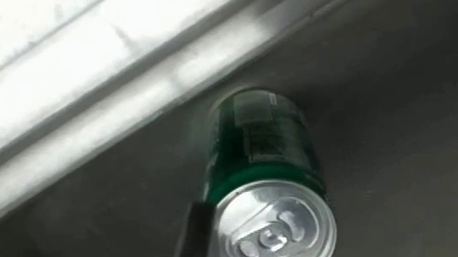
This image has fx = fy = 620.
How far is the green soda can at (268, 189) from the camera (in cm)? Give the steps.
Physical size ≈ 4.9 cm
Opposite edges: (205, 195), (324, 185)
Apparent size = √((324 − 205)² + (195 − 185)²) = 119 px
Depth = focal length × physical size ÷ apparent size = 620 × 4.9 ÷ 119 = 25.5 cm
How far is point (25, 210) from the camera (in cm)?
33.5
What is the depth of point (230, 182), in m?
0.252
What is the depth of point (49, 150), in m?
0.213
